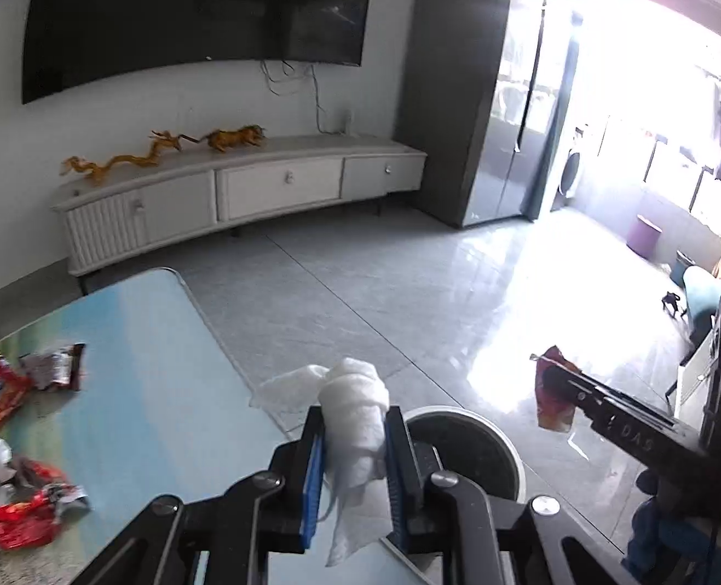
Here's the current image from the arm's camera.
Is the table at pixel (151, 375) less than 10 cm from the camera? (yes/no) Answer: no
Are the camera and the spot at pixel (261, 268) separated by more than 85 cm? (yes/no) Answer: yes
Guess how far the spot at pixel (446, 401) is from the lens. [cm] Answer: 87.5 cm
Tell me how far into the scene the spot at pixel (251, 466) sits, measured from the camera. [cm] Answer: 21.7 cm
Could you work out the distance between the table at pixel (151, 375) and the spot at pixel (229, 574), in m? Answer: 0.289 m
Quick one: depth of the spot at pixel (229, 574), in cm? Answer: 4.0 cm
